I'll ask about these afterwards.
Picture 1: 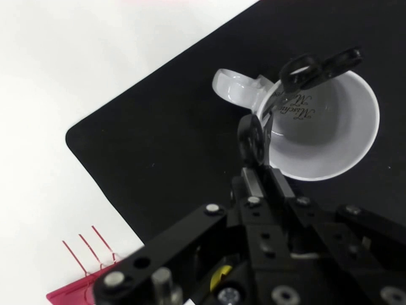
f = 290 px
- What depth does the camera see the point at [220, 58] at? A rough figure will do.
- 295 mm
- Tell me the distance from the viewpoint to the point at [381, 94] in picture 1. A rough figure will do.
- 295 mm
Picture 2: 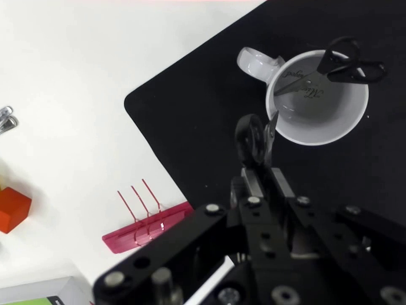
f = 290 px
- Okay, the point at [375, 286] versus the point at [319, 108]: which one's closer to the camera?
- The point at [375, 286]
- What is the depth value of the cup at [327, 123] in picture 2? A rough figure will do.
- 307 mm
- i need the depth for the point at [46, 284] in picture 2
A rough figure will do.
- 601 mm
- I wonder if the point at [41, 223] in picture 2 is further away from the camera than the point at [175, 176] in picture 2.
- Yes
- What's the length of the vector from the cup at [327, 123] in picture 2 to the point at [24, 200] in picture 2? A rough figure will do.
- 505 mm
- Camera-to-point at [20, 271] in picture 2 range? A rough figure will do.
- 615 mm
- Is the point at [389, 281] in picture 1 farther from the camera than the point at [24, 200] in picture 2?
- No
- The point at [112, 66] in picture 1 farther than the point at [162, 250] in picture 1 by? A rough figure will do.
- 211 mm
